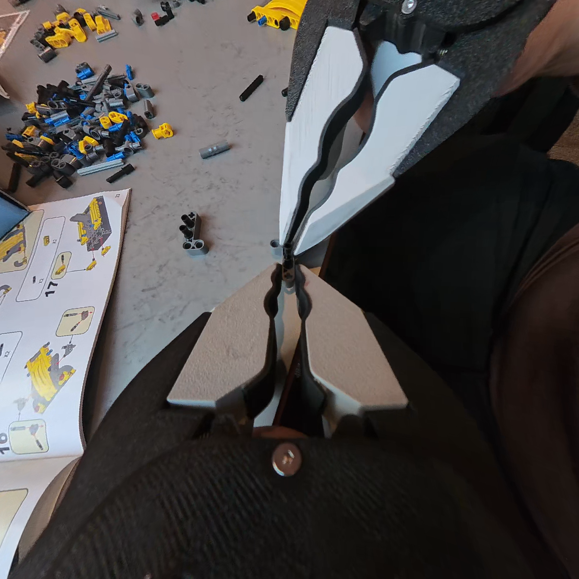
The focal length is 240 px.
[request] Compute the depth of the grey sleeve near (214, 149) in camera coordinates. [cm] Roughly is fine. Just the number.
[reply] 19
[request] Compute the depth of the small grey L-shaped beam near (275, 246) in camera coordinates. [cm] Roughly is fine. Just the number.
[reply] 16
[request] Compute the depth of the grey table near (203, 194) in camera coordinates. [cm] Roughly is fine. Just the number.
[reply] 19
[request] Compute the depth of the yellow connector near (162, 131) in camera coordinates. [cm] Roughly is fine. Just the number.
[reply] 21
